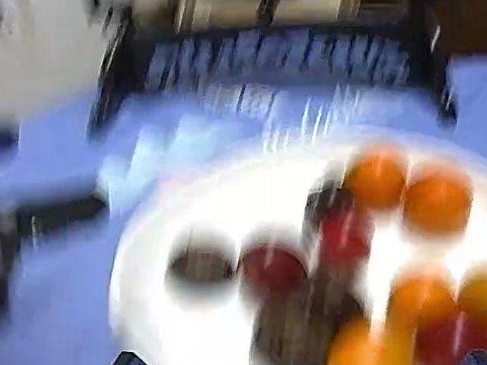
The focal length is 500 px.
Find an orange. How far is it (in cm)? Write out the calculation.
Position in the image: (376, 175)
Edges: (375, 148), (375, 210)
Span in pixels = 210 - 148 = 62 px
Physical span ≈ 4.2 cm
Depth = focal length * physical span / span in pixels = 500 * 4.2 / 62 = 33.9 cm
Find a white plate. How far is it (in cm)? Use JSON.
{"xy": [195, 343], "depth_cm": 25.5}
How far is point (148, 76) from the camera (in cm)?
54.5
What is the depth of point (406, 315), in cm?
23.8
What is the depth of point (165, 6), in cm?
150.9
